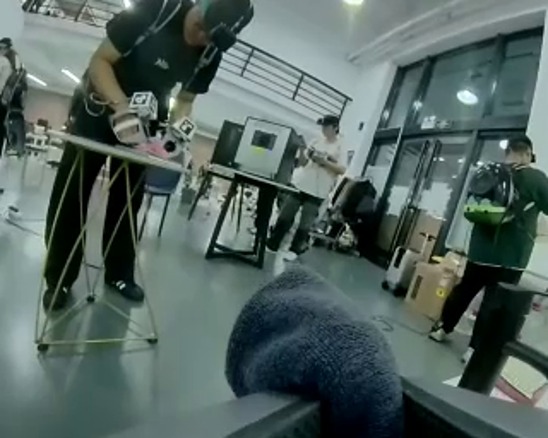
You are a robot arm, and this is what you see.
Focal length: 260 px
point (230, 130) or the dark blue cloth located at (322, 363) nearer to camera
the dark blue cloth located at (322, 363)
point (459, 206) or point (384, 421) nearer to camera
point (384, 421)
point (446, 295) or point (530, 65) nearer to camera
point (446, 295)
point (511, 130) or point (500, 394) nearer to camera
point (500, 394)
